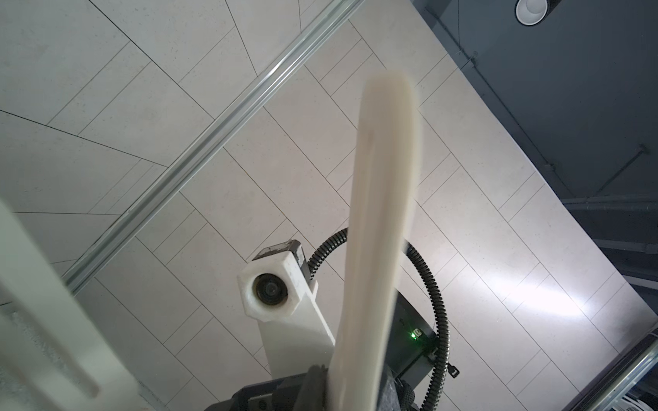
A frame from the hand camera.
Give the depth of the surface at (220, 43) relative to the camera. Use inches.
16.2 in

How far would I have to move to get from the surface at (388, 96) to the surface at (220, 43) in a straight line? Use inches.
17.7 in

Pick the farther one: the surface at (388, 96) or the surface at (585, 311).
the surface at (585, 311)

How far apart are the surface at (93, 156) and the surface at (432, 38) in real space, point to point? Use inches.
26.1 in

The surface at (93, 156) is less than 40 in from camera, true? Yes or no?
yes

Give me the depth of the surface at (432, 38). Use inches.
23.7 in

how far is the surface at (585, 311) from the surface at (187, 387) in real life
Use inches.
37.7 in

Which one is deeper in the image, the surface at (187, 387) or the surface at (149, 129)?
the surface at (187, 387)

